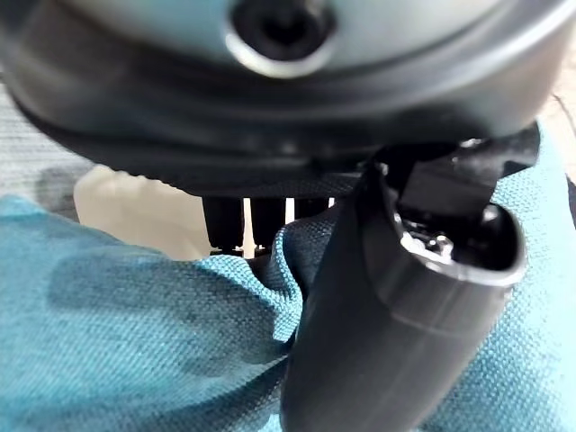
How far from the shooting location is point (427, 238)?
7.0cm

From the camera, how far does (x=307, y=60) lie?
5.1 cm

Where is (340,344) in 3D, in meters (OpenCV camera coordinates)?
(0.011, 0.032, 0.073)

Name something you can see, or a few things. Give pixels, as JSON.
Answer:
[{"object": "cloth", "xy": [161, 333]}]

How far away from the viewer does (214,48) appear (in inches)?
2.00

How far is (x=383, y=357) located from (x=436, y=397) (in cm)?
2.5

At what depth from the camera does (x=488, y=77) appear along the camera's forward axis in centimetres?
5.1

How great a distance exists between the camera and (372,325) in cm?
7.5

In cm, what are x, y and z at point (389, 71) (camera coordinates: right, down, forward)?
(1.6, -2.9, 5.1)

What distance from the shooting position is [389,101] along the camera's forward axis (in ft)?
0.177

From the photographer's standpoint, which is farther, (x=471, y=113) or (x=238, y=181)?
(x=238, y=181)

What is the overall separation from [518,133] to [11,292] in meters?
0.152

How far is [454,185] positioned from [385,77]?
0.028m

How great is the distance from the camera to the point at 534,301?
3.59 inches

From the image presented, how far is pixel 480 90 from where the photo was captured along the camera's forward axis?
0.171 feet

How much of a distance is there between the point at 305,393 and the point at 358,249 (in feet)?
0.161
